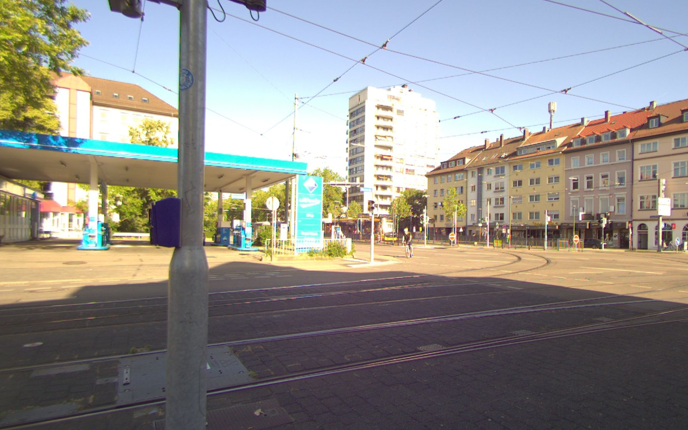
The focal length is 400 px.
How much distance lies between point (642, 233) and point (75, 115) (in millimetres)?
75238

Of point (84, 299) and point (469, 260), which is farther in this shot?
point (469, 260)

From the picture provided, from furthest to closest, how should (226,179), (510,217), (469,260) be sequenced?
(510,217), (226,179), (469,260)

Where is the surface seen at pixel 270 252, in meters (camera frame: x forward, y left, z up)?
(18.13, 3.25, -1.62)

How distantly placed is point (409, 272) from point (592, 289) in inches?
207

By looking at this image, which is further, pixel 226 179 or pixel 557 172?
pixel 557 172

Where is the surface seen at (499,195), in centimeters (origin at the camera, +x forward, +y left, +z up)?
(7579, -2988, 349)

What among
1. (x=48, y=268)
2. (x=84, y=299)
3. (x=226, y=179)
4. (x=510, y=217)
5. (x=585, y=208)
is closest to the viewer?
(x=84, y=299)

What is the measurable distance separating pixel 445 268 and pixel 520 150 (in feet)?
208

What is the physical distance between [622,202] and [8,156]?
6464 cm

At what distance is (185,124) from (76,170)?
30.9 metres

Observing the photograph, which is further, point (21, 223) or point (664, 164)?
point (664, 164)

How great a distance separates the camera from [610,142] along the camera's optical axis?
55756 mm

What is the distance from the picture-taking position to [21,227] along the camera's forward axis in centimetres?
3308

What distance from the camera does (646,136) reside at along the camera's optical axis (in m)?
51.6

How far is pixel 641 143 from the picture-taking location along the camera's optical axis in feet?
171

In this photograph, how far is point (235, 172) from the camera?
26769 millimetres

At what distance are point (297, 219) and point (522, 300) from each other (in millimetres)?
13465

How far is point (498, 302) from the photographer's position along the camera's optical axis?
7491 millimetres

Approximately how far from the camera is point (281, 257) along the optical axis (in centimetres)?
1817

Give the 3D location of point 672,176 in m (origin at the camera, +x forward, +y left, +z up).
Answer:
(48.74, -41.35, 4.62)

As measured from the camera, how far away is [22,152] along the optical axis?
2075 centimetres

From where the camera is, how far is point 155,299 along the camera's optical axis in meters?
7.61
